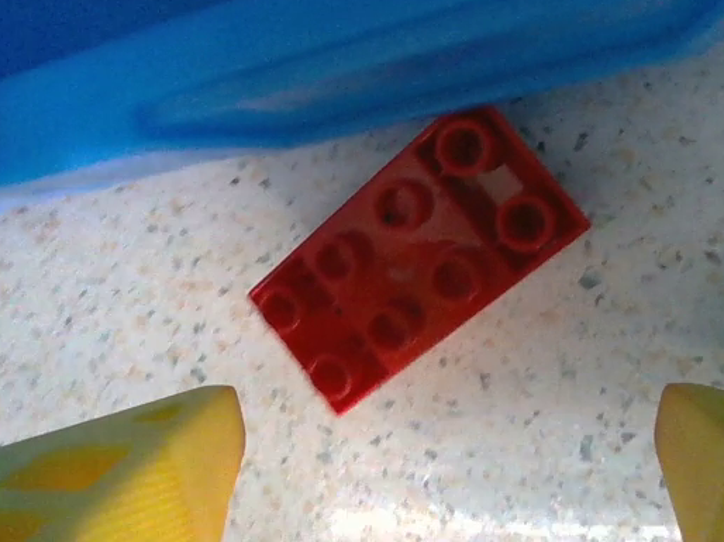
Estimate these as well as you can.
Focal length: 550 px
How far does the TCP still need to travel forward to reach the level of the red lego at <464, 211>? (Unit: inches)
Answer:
0.7 inches
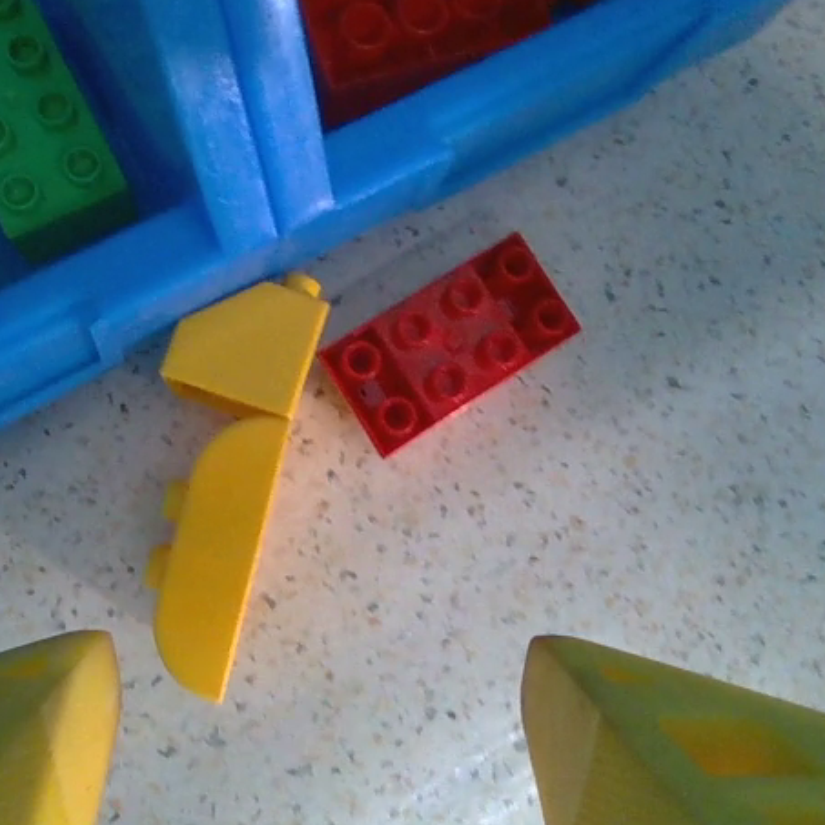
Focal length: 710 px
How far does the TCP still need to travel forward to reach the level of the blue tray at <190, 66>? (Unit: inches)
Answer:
2.0 inches
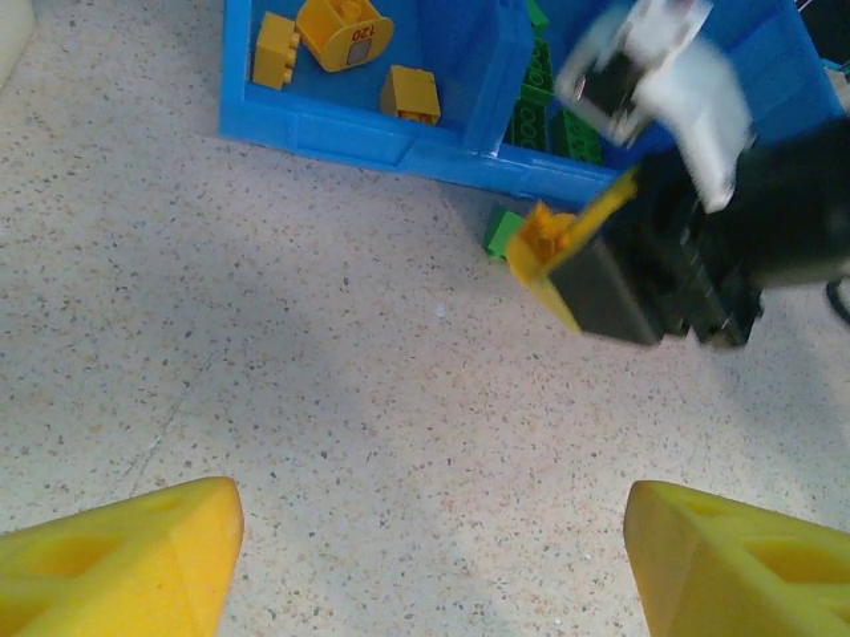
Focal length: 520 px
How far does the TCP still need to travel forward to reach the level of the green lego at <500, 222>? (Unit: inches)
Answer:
11.0 inches
